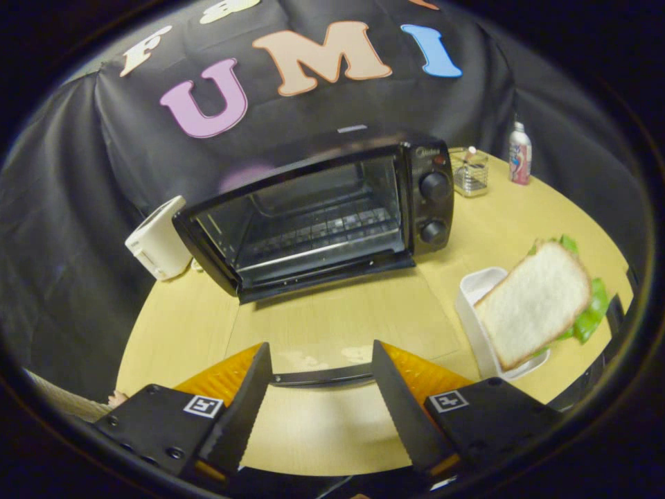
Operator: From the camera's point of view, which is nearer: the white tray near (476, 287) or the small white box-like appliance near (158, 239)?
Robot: In the comparison between the white tray near (476, 287) and the small white box-like appliance near (158, 239), the closer to the camera is the white tray.
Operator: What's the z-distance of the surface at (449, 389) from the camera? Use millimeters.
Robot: The distance between the lens and the surface at (449, 389) is 73 mm.
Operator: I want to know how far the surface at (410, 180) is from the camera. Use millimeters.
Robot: Seen from the camera, the surface at (410, 180) lies at a depth of 230 mm.
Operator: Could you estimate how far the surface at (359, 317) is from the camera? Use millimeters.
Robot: Along the camera's viewing axis, the surface at (359, 317) is 279 mm out.
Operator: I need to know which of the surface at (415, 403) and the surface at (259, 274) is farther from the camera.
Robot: When the surface at (415, 403) and the surface at (259, 274) are compared by camera distance, the farther is the surface at (259, 274).
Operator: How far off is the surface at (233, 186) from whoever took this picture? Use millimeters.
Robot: The surface at (233, 186) lies at roughly 230 mm from the camera.
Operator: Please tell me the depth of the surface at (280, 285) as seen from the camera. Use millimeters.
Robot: From where the picture was taken, the surface at (280, 285) is about 319 mm away.
